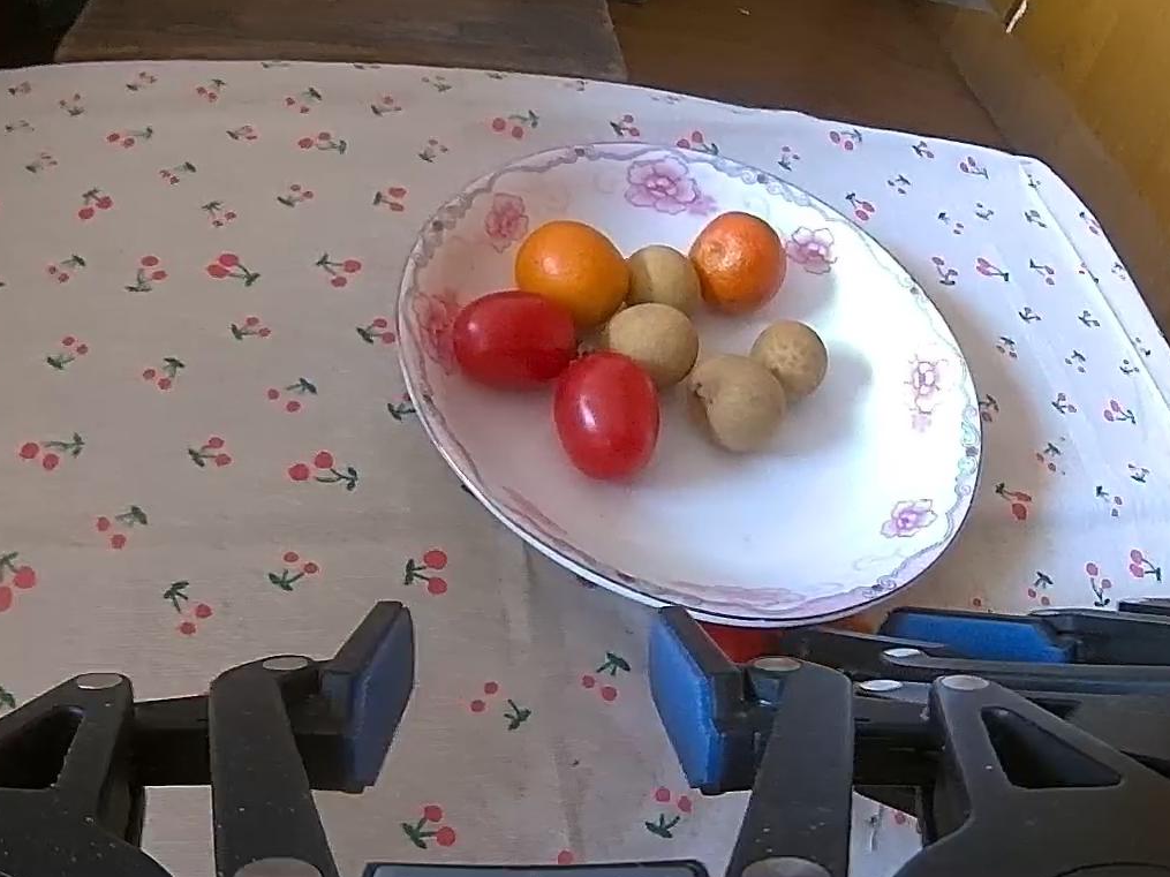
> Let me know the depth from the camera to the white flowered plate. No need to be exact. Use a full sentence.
The camera is separated from the white flowered plate by 25 cm.
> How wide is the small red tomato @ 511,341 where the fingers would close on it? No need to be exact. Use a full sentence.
The estimated width of the small red tomato @ 511,341 is 4 cm.
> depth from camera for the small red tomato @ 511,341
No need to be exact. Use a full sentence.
The picture puts the small red tomato @ 511,341 at a depth of 24 cm.
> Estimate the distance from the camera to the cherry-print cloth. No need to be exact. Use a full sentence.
By my estimate, the cherry-print cloth is 23 cm from the camera.
